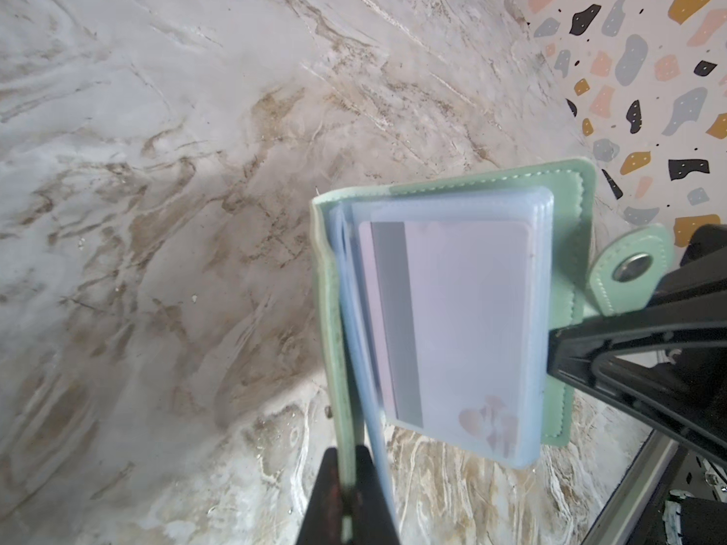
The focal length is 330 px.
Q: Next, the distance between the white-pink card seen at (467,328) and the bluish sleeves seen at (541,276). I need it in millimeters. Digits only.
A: 26
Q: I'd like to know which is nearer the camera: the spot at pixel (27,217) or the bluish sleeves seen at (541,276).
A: bluish sleeves seen at (541,276)
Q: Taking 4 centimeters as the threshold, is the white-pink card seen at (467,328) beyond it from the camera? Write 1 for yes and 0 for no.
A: 1
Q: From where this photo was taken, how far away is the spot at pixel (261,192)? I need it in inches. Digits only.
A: 8.7
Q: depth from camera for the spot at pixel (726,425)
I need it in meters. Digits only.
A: 0.117
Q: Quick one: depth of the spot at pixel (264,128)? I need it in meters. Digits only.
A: 0.237
